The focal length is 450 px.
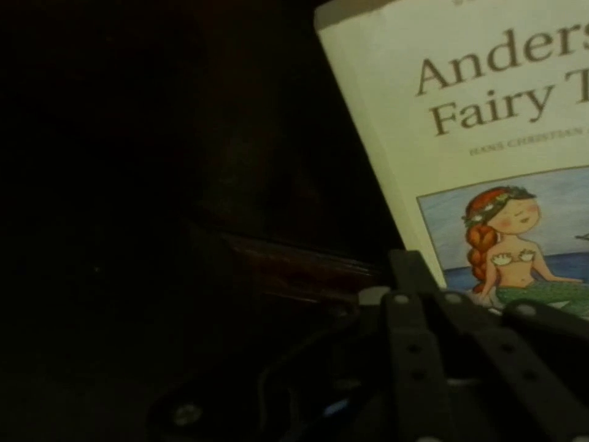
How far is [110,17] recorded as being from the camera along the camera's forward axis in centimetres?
17.9

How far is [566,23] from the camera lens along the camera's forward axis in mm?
115

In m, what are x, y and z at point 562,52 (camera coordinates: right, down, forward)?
(0.074, -0.047, 0.120)

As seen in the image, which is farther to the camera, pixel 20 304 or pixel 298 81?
pixel 298 81

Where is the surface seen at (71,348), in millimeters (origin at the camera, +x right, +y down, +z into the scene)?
(-77, 45, 162)

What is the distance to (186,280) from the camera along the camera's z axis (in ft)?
0.718

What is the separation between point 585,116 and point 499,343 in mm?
81

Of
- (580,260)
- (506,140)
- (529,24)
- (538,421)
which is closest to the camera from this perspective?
(538,421)

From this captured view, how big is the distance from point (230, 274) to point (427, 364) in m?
0.168

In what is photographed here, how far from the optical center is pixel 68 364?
15.9cm

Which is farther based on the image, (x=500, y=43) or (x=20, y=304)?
(x=20, y=304)

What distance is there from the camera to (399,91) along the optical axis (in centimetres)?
13.7

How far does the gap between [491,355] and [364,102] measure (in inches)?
3.35

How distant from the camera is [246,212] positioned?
248mm

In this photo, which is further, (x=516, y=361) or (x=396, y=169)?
(x=396, y=169)

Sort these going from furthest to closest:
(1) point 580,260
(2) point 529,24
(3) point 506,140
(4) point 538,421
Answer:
1. (1) point 580,260
2. (3) point 506,140
3. (2) point 529,24
4. (4) point 538,421

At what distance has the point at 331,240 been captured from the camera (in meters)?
0.261

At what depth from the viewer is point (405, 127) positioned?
0.145 meters

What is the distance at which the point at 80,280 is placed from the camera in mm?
177

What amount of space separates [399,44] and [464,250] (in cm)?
9.0

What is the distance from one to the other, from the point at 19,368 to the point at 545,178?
0.182m

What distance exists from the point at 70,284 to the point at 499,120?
0.529ft

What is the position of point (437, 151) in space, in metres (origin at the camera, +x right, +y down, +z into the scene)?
(0.048, -0.024, 0.149)
